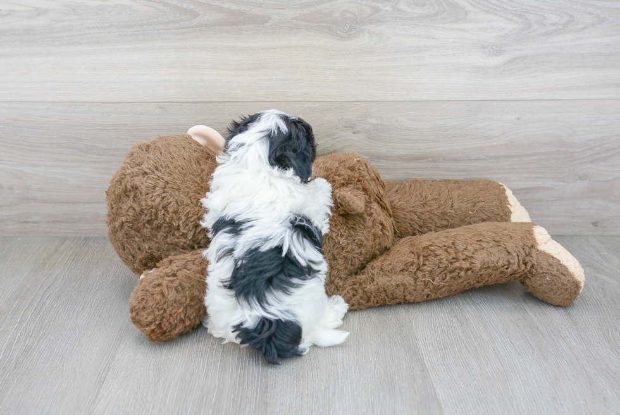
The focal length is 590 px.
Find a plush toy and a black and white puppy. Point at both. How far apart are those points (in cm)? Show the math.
Plush toy: at (353, 248), depth ≈ 71.9 cm
Black and white puppy: at (269, 241), depth ≈ 62.9 cm
Offset in the image plane ≈ 9.7 cm
Depth offset = 71.9 − 62.9 = 9.0 cm
Distance = √(offset in the image plane² + depth offset²) = √(9.7² + 9.0²) = 13.2 cm
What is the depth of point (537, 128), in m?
0.850
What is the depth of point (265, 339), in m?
0.614
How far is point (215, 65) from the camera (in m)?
0.813
